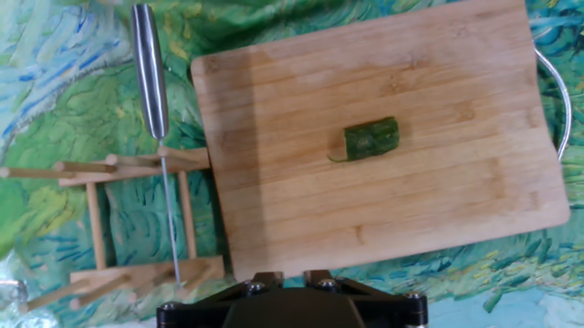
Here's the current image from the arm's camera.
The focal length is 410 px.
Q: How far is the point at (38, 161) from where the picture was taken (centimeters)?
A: about 44.2 cm
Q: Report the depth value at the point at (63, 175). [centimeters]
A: about 41.1 cm
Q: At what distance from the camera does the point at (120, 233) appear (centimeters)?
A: about 43.8 cm
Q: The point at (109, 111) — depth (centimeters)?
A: about 43.7 cm
